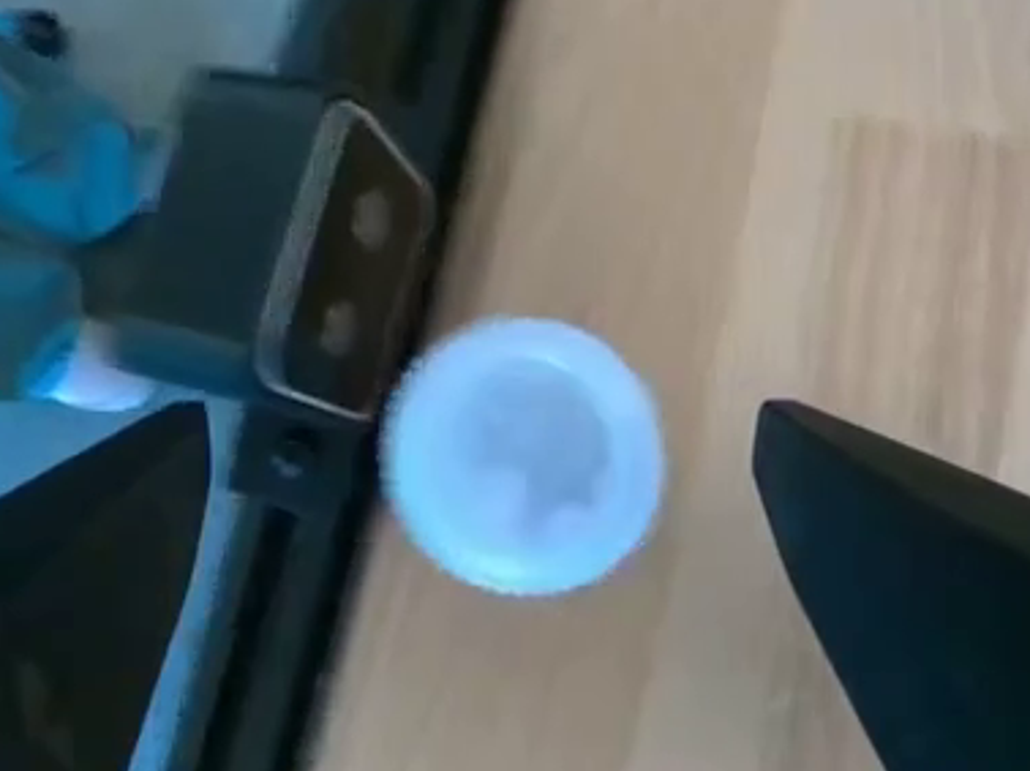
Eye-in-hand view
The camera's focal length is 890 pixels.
(1) Teleop here, how wide is the white-topped bottle @ (524,456) so I can set the jaws? In inches, please. Reply in plain English.
Solution: Measured across, the white-topped bottle @ (524,456) comes to 1.3 in.
(2) How far is the white-topped bottle @ (524,456) from me, looking through this camera? In inches, please. Reply in plain English.
Solution: The z-distance from the camera to the white-topped bottle @ (524,456) is 4.0 in.
